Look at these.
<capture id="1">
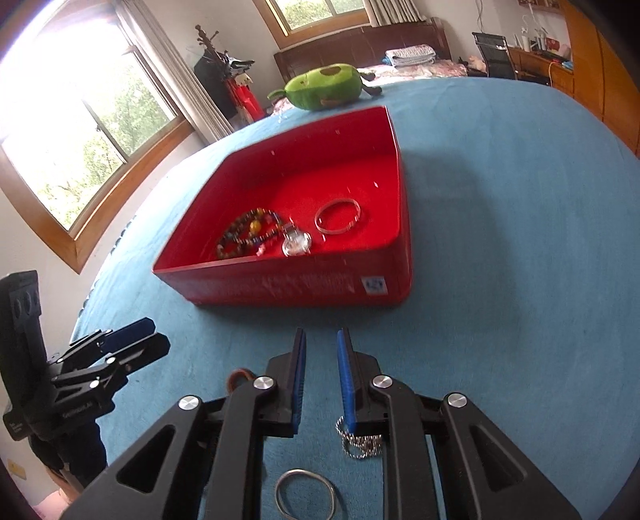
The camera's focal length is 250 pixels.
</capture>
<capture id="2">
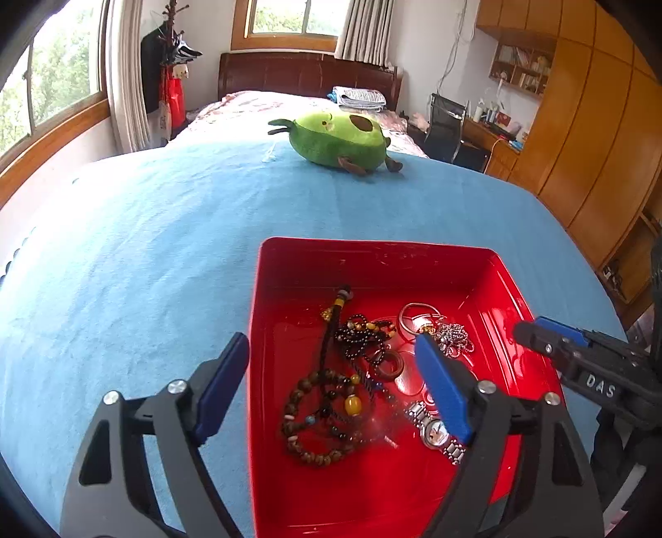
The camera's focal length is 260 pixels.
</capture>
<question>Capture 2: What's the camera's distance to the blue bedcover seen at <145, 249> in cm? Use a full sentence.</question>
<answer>The distance between the camera and the blue bedcover seen at <145, 249> comes out to 25.9 centimetres.</answer>
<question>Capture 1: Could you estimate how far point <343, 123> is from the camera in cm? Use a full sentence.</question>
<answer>The camera sees point <343, 123> at a depth of 27.2 centimetres.</answer>
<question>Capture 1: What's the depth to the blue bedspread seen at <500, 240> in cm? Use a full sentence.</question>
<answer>Along the camera's viewing axis, the blue bedspread seen at <500, 240> is 16.7 centimetres out.</answer>
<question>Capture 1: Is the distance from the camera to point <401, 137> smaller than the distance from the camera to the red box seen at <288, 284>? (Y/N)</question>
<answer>N</answer>
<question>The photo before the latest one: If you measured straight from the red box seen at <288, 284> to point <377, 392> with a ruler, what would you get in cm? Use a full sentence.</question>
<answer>The distance of the red box seen at <288, 284> from point <377, 392> is about 11.5 centimetres.</answer>
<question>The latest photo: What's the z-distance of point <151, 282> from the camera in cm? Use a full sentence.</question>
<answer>The estimated depth of point <151, 282> from the camera is 23.1 centimetres.</answer>
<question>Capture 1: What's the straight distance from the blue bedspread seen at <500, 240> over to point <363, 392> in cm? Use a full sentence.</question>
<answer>The real-world distance between the blue bedspread seen at <500, 240> and point <363, 392> is approximately 18.1 centimetres.</answer>
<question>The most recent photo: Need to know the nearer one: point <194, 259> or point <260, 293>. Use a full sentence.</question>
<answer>Weighing point <194, 259> against point <260, 293> for camera distance, the nearer is point <260, 293>.</answer>
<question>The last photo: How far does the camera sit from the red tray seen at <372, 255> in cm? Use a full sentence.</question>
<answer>From where the picture was taken, the red tray seen at <372, 255> is about 23.4 centimetres away.</answer>
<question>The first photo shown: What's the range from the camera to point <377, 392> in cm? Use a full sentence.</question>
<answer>From the lens, point <377, 392> is about 7.3 centimetres away.</answer>
